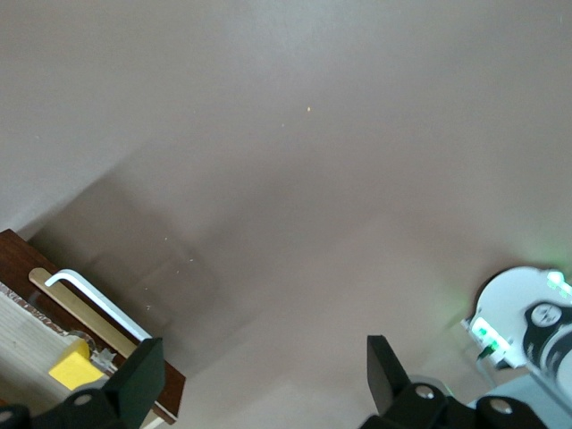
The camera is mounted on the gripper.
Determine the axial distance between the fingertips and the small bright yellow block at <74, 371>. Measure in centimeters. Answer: Something like 25.8 centimeters.
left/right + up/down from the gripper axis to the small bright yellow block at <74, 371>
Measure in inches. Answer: It's 10.2 inches left and 6.7 inches down.
